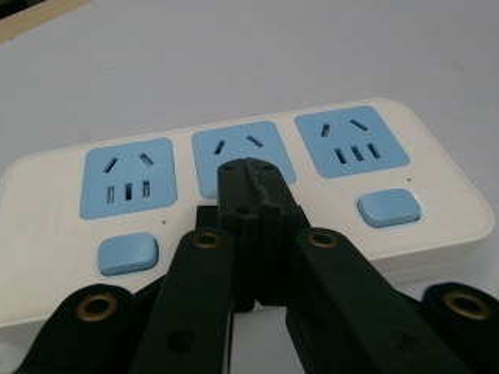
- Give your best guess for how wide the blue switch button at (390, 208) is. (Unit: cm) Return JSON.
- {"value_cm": 1}
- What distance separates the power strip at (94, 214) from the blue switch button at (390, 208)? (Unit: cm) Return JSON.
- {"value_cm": 10}
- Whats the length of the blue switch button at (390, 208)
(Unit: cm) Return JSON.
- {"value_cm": 2}
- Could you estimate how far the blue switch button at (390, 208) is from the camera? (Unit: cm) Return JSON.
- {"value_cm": 11}
